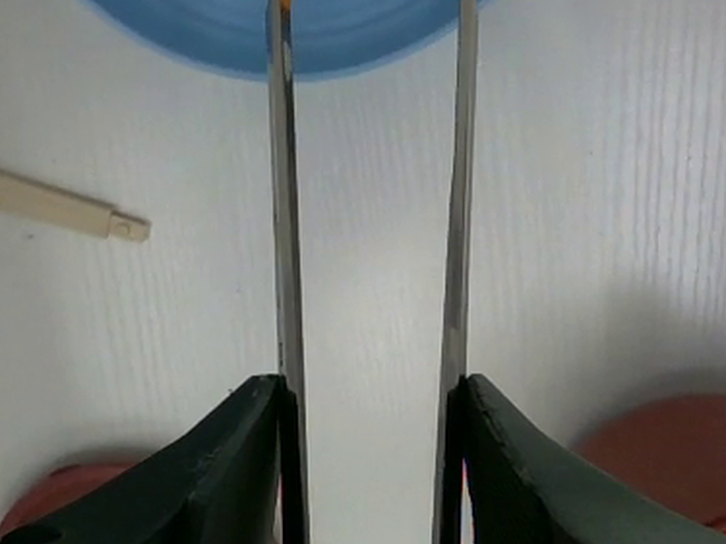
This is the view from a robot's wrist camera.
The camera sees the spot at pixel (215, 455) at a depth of 101 millimetres.
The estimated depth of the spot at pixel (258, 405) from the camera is 126 millimetres.
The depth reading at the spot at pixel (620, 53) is 282 millimetres.
